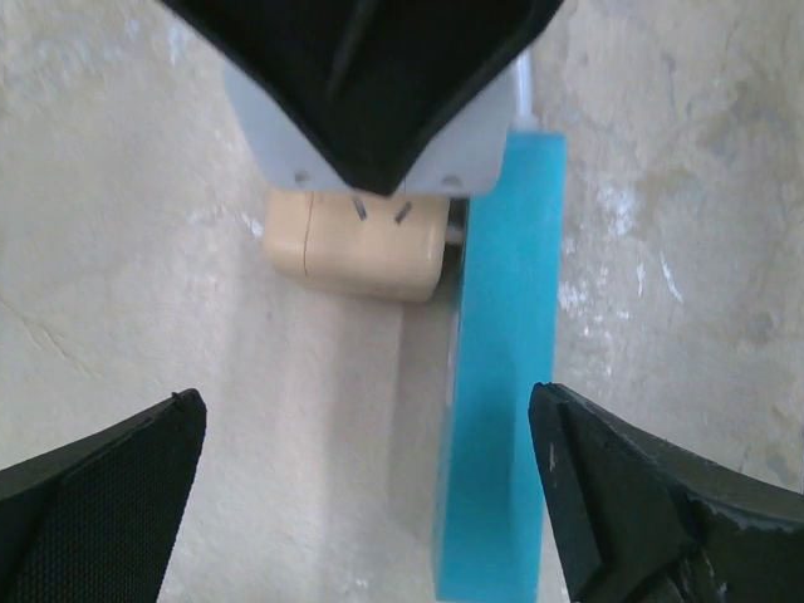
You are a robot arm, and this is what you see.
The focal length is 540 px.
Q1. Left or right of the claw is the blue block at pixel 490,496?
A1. right

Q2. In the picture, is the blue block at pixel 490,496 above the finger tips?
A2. no

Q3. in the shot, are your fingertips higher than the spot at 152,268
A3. no

